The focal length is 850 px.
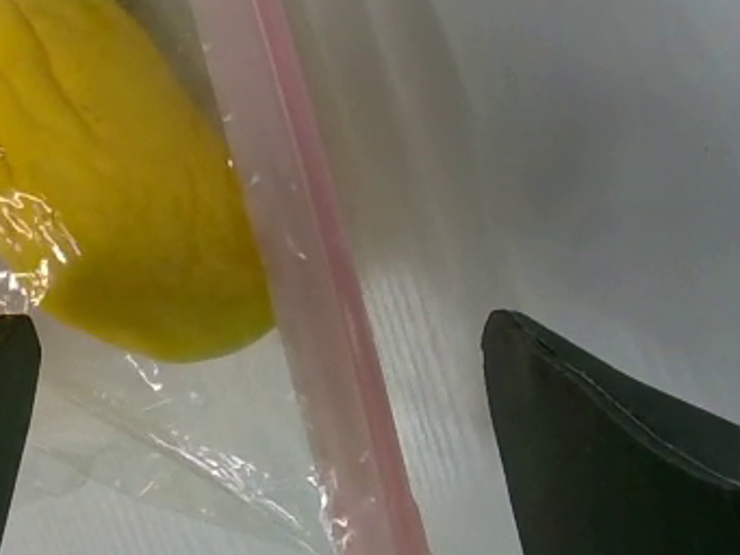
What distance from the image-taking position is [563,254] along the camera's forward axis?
6.49 inches

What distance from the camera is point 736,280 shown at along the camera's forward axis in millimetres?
154

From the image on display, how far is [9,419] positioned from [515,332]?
0.080m

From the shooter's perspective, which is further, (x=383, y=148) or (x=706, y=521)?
(x=383, y=148)

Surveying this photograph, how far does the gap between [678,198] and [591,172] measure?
1.5 cm

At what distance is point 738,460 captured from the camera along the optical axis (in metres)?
0.094

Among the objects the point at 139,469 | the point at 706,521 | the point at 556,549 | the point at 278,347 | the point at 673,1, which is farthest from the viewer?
the point at 139,469

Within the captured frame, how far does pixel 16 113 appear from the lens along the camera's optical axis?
0.150 meters

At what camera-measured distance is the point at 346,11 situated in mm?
172

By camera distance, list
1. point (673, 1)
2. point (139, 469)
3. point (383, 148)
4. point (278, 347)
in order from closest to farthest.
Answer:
point (673, 1) < point (383, 148) < point (278, 347) < point (139, 469)

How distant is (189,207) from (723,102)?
9.2 cm

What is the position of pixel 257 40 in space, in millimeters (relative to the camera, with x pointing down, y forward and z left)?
(-42, 147, 20)

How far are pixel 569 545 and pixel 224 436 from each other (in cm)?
11.8

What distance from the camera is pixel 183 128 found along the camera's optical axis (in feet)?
0.505

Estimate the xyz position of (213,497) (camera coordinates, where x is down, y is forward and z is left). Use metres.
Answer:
(0.057, 0.219, 0.041)

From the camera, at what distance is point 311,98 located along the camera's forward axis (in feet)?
0.589

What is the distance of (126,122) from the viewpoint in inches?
5.92

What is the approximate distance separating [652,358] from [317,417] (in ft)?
0.202

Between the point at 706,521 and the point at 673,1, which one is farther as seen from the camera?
the point at 673,1

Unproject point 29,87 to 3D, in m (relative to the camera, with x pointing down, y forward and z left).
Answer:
(-0.035, 0.150, 0.063)

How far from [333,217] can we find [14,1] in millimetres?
75

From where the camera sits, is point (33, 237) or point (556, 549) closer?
point (556, 549)

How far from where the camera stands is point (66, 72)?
0.494ft
